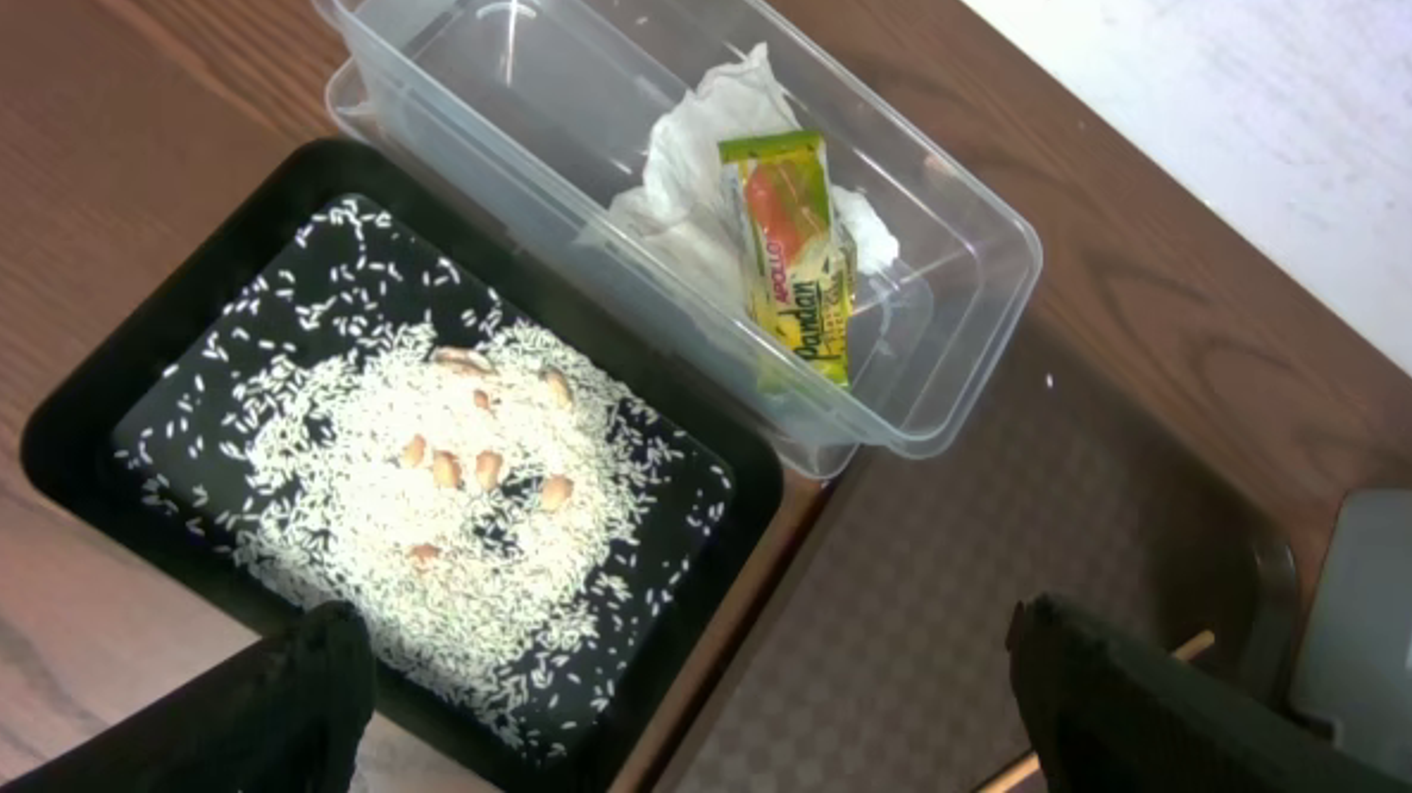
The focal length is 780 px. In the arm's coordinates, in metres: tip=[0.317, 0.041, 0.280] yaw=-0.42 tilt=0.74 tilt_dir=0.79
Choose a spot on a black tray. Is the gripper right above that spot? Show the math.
Black tray: at (117, 396)
Going straight down, the gripper lands at: (497, 565)
Offset right in the image: about -0.165 m
Offset up in the image: about 0.069 m
Image right, in the arm's axes = (cos(yaw), sin(yaw)) = (cos(-0.42), sin(-0.42)) = (0.913, -0.408)
Image up, in the arm's axes = (-sin(yaw), cos(yaw)) = (0.408, 0.913)
Move = offset right * image right + offset up * image up = -0.165 * (0.913, -0.408) + 0.069 * (0.408, 0.913) = (-0.122, 0.130) m
Goal = tip + move = (0.317, 0.041) + (-0.122, 0.130) = (0.195, 0.171) m
Distance to move = sqrt((-0.122)^2 + 0.130^2) = 0.178 m
Lined up (within 0.02 m)? 0.178 >= 0.02, so no
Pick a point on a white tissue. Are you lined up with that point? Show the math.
White tissue: at (672, 213)
Going straight down, the gripper lands at: (497, 565)
Offset right in the image: about 0.075 m
Offset up in the image: about 0.179 m
Image right, in the arm's axes = (cos(yaw), sin(yaw)) = (cos(-0.42), sin(-0.42)) = (0.913, -0.408)
Image up, in the arm's axes = (-sin(yaw), cos(yaw)) = (0.408, 0.913)
Move = offset right * image right + offset up * image up = 0.075 * (0.913, -0.408) + 0.179 * (0.408, 0.913) = (0.142, 0.133) m
Goal = tip + move = (0.317, 0.041) + (0.142, 0.133) = (0.459, 0.174) m
Distance to move = sqrt(0.142^2 + 0.133^2) = 0.195 m
Lined up (within 0.02 m)? 0.195 >= 0.02, so no
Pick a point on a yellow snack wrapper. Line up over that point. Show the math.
Yellow snack wrapper: at (801, 248)
Going straight down, the gripper lands at: (497, 565)
Offset right in the image: about 0.137 m
Offset up in the image: about 0.159 m
Image right, in the arm's axes = (cos(yaw), sin(yaw)) = (cos(-0.42), sin(-0.42)) = (0.913, -0.408)
Image up, in the arm's axes = (-sin(yaw), cos(yaw)) = (0.408, 0.913)
Move = offset right * image right + offset up * image up = 0.137 * (0.913, -0.408) + 0.159 * (0.408, 0.913) = (0.190, 0.089) m
Goal = tip + move = (0.317, 0.041) + (0.190, 0.089) = (0.507, 0.130) m
Distance to move = sqrt(0.190^2 + 0.089^2) = 0.210 m
Lined up already (within 0.02 m)? 0.210 >= 0.02, so no
